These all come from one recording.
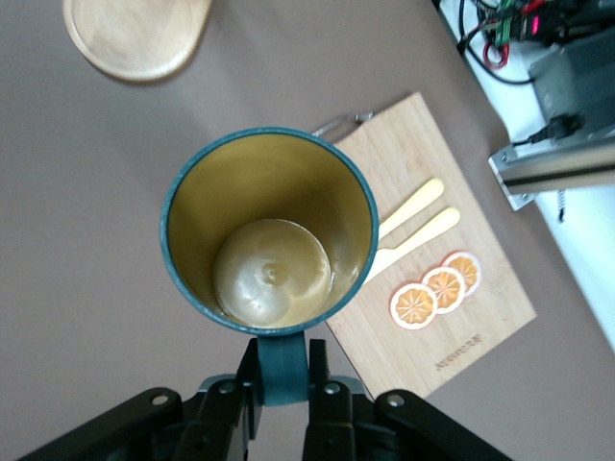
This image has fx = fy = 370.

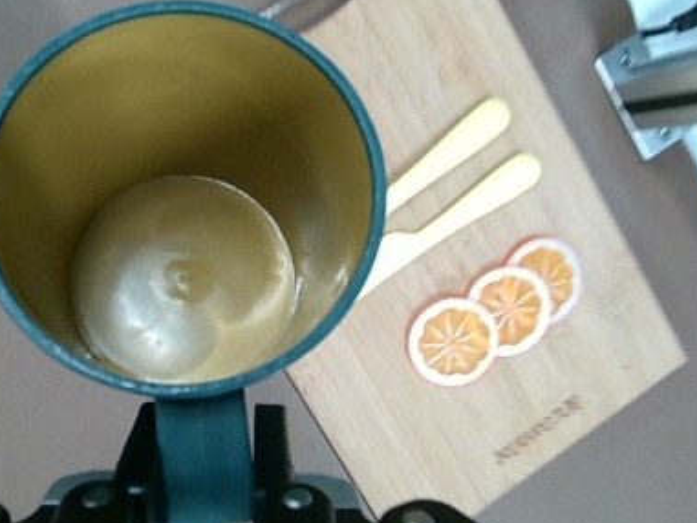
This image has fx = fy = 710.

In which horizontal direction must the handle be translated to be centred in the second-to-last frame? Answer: left
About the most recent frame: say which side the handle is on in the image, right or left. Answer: right
